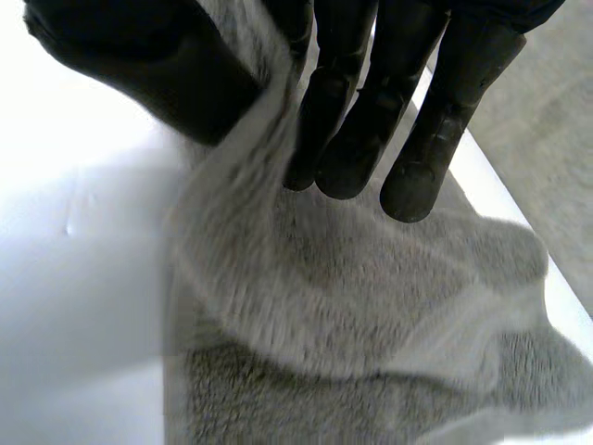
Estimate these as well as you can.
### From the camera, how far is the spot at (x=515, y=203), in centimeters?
57.3 cm

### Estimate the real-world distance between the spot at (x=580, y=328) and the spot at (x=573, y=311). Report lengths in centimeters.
2.3 cm

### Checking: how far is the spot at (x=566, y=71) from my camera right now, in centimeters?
52.9 cm

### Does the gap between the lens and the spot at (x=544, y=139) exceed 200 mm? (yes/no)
Yes

